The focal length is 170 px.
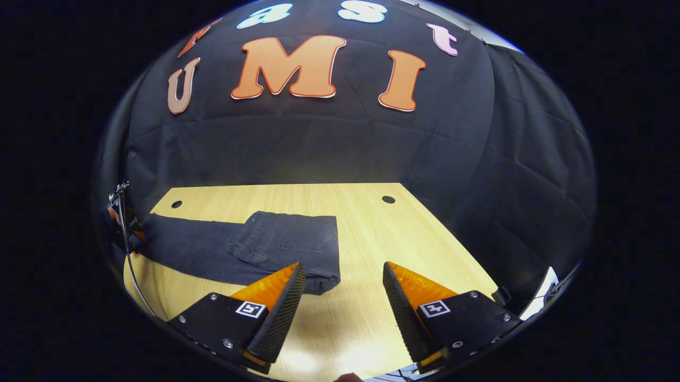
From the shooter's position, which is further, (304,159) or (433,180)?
(433,180)

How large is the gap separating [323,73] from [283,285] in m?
0.600

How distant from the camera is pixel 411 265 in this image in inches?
14.36

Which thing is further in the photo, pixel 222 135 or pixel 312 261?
pixel 222 135

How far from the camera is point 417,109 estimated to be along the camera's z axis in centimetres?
53.8

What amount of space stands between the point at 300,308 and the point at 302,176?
20.88 inches

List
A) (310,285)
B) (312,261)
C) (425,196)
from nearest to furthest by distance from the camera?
(310,285) → (312,261) → (425,196)

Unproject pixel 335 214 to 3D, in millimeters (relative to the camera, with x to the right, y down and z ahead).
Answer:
(-17, 68, 529)

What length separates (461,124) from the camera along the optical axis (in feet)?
1.890

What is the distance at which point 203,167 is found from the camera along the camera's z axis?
0.527 meters

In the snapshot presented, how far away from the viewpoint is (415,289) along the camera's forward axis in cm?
9.1

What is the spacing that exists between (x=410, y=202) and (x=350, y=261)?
0.413 metres

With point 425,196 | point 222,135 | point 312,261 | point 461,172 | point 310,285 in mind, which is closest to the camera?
point 310,285

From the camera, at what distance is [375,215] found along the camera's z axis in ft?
1.788

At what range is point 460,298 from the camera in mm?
61

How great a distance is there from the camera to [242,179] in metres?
0.607

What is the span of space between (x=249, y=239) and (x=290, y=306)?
30.8cm

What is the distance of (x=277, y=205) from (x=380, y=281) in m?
0.409

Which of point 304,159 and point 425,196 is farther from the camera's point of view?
point 425,196

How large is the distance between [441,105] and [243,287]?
933 millimetres

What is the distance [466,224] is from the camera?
76.3cm

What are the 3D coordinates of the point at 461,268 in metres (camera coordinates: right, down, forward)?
(0.334, 0.231, 0.344)

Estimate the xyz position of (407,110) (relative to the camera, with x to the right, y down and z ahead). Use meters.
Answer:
(0.250, -0.366, 0.535)
